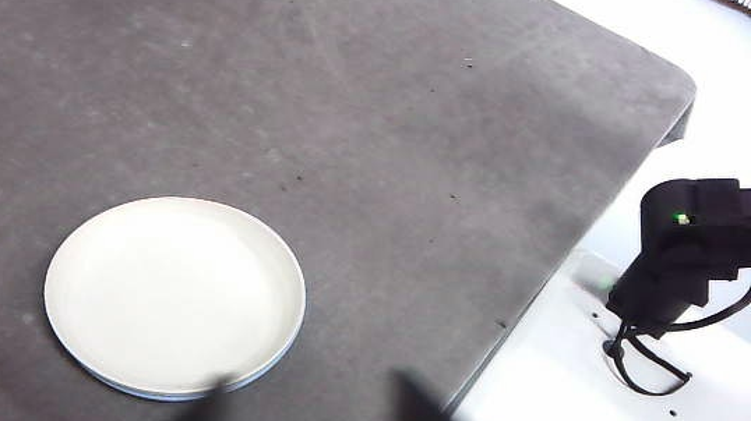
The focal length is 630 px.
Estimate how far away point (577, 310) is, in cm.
60.2
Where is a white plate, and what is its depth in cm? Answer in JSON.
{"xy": [175, 293], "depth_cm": 53.7}
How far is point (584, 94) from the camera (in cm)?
85.6
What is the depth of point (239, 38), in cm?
80.9
